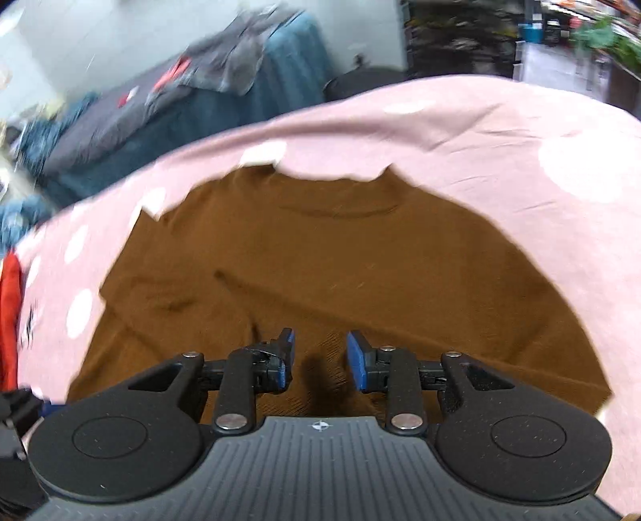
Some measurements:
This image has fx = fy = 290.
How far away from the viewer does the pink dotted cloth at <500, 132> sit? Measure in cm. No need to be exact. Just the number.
21

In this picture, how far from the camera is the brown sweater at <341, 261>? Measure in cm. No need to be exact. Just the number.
22

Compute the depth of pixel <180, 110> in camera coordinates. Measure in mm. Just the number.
688

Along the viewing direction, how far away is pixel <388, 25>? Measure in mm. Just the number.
915

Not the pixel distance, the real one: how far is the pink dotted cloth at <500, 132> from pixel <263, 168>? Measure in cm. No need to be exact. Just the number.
24

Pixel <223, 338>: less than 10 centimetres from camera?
No

